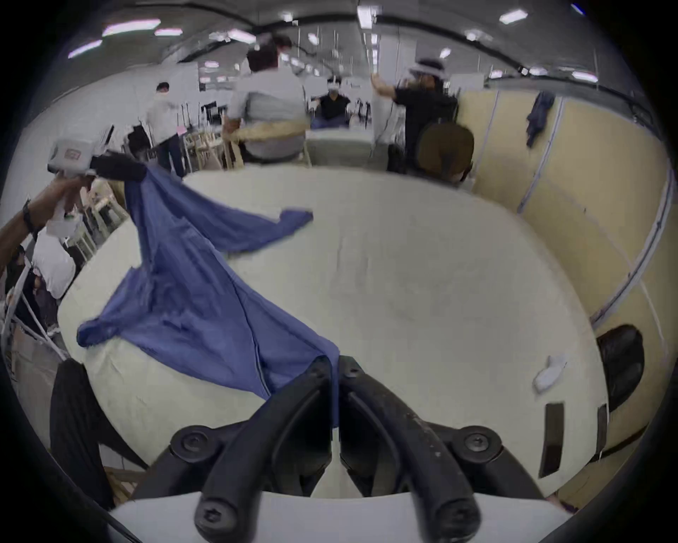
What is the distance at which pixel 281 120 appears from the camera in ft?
2.88

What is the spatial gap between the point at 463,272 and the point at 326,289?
13.05 inches

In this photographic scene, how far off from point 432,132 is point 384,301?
1153mm

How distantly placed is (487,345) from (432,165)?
1.21 metres

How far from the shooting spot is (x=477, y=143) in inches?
63.72

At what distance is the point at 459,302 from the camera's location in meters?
0.37

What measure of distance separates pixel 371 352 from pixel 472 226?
58.4 cm

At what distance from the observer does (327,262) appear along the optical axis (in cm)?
43.7

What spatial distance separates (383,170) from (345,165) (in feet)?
1.22

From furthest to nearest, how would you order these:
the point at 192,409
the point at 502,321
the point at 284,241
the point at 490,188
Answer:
the point at 490,188
the point at 284,241
the point at 502,321
the point at 192,409

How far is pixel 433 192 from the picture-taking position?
772mm

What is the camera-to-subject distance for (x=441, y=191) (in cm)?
79.5

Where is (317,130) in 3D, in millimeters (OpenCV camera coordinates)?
(-253, -1677, 1983)

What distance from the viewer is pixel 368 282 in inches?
15.77

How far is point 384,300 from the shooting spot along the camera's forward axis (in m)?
0.37

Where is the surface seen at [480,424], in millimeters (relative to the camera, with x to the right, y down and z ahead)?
(222, 240, 201)

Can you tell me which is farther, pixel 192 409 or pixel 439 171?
pixel 439 171

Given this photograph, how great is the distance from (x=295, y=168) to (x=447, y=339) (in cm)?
96.6

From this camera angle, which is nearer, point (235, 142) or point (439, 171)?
point (235, 142)

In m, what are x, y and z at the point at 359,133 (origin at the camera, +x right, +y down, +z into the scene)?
(0.215, -1.490, 1.826)

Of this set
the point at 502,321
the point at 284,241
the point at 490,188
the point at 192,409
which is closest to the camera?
the point at 192,409

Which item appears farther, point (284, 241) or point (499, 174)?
point (499, 174)

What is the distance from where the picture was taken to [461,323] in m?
0.34
